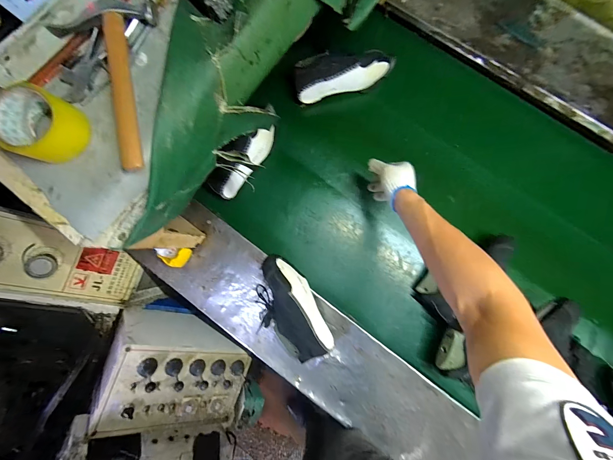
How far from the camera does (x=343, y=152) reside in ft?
2.586

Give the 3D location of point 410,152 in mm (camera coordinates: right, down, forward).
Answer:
(304, -226, 755)

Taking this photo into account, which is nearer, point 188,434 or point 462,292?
point 462,292

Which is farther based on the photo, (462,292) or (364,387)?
(364,387)

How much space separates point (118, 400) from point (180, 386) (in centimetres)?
15.2

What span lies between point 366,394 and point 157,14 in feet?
2.840

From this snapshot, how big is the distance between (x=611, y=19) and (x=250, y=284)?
1.694 m

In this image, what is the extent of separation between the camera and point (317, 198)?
0.748 m

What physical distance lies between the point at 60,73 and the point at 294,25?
359 mm

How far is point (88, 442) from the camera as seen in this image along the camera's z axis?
0.579 meters

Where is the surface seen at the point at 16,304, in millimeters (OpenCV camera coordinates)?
(-711, 183, 636)

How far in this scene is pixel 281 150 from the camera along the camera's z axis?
749 mm

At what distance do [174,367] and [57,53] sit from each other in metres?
0.672

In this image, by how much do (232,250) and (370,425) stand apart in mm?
566

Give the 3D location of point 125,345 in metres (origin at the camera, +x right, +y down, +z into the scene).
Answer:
(-0.417, 0.267, 0.598)

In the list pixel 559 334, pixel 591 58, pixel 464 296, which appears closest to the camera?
pixel 464 296

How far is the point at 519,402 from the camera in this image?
20.9 cm

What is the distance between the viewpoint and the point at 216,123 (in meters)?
0.418

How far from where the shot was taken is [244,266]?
69.4 cm

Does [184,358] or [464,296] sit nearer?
[464,296]

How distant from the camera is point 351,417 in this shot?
25.93 inches

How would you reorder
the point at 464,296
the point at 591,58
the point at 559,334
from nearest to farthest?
the point at 464,296 → the point at 559,334 → the point at 591,58

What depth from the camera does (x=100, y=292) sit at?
0.742 meters
